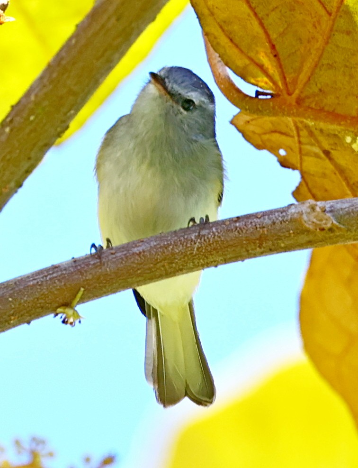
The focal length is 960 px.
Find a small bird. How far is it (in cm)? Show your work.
Position in the image: (157, 201)
Endpoints: (159, 71), (174, 403)
Apparent span = sqrt((174 - 159)^2 + (403 - 71)^2) = 332 px
Actual span ≈ 10.8 cm
Depth = focal length * actual span / apparent span = 960 * 10.8 / 332 = 31.2 cm
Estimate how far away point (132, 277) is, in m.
0.212
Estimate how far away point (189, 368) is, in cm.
32.4
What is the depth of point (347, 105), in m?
0.223
